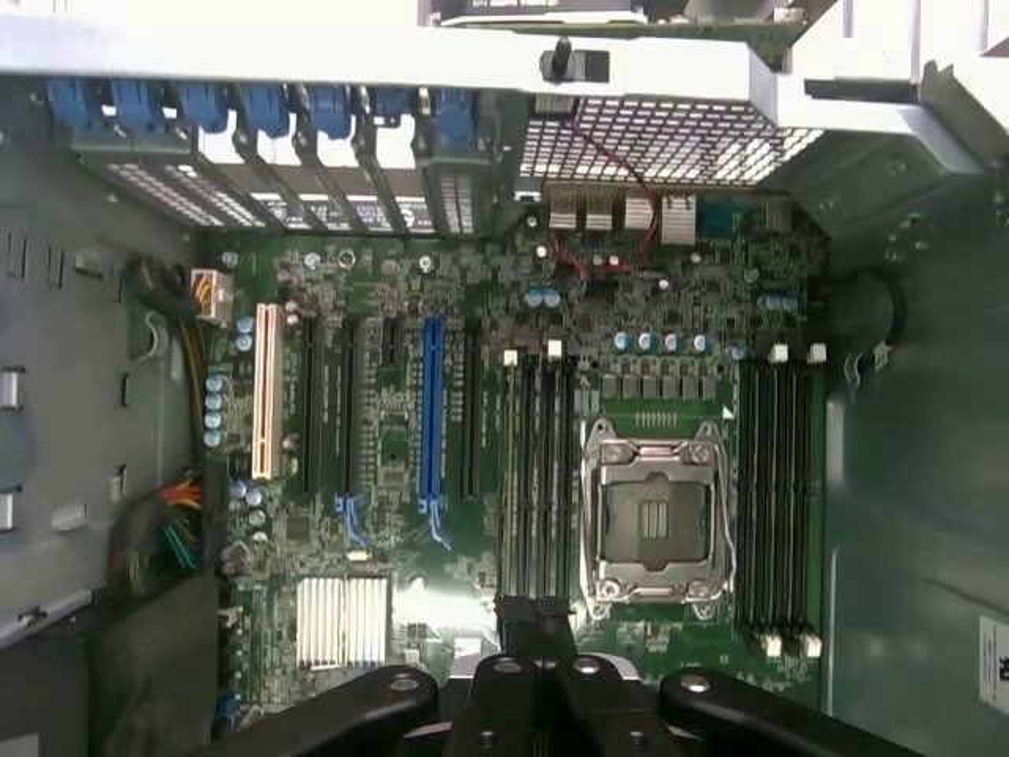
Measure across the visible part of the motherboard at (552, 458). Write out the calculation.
Physical size ≈ 30.8 cm
Opposite edges: (228, 469), (822, 449)
Size in the image = √((822 − 228)² + (469 − 449)²) = 594 px
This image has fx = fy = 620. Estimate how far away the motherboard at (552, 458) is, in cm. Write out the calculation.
Depth = focal length × physical size / size in the image = 620 × 30.8 / 594 = 32.1 cm
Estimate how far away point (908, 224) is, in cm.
24.4
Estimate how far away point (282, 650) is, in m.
0.315
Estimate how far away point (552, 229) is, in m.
0.322
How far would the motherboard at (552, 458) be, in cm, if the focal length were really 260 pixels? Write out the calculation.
Depth = focal length × physical size / size in the image = 260 × 30.8 / 594 = 13.5 cm
